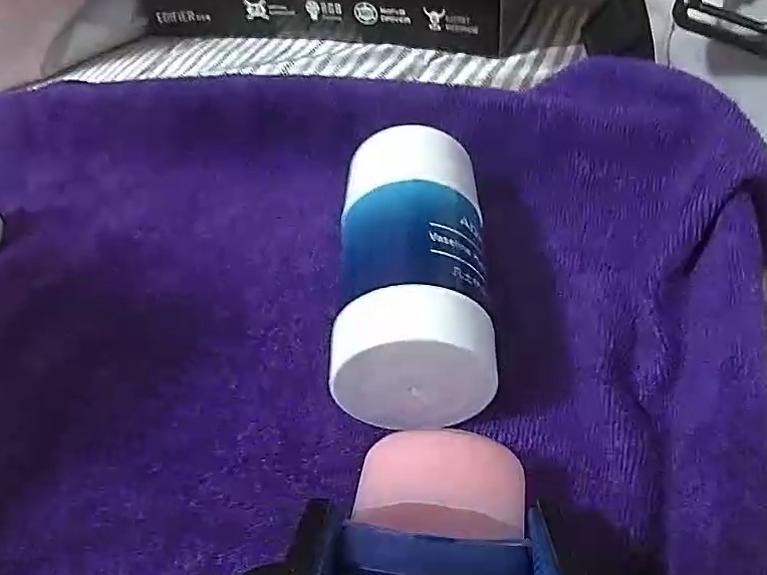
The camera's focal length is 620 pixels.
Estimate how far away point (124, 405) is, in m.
0.152
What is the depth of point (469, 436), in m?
0.123
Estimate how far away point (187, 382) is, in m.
0.156
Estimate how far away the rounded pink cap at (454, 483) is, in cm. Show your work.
Actual size ≈ 3.3 cm
Opposite edges: (361, 474), (526, 491)
Apparent size = √((526 − 361)² + (491 − 474)²) = 166 px
Depth = focal length × actual size / apparent size = 620 × 3.3 / 166 = 12.3 cm
